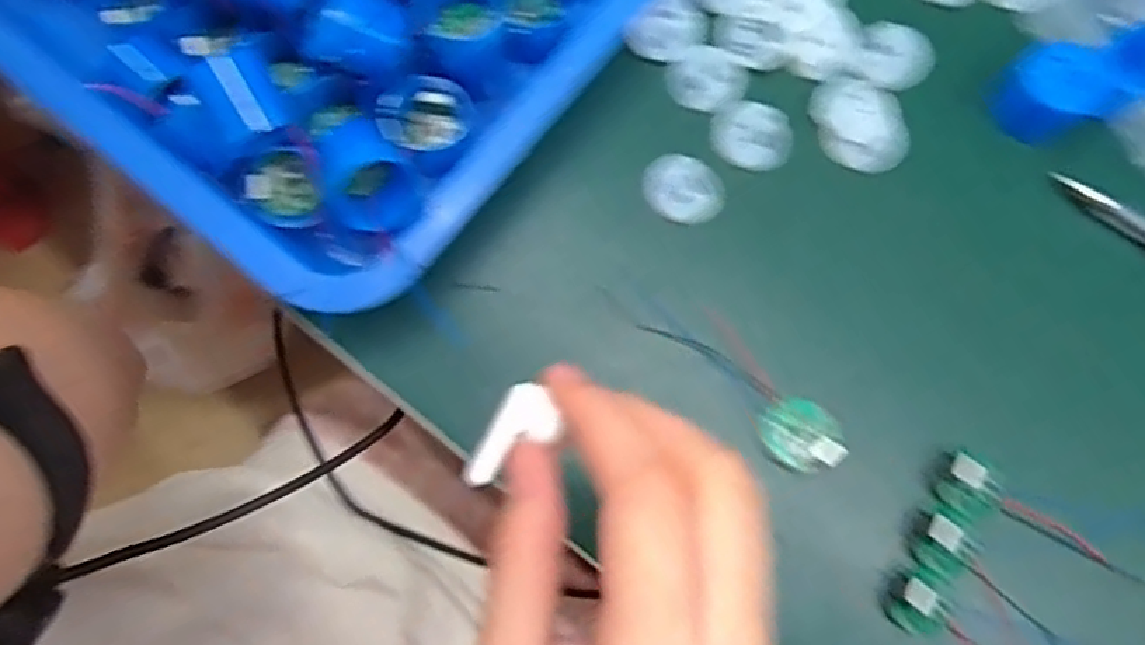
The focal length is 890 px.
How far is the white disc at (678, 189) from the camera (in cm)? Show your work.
Opposite edges: (641, 189), (724, 189)
True size ≈ 3.3 cm
Size in the image = 724 - 641 = 83 px
Distance = focal length * true size / size in the image = 890 * 3.3 / 83 = 35.4 cm
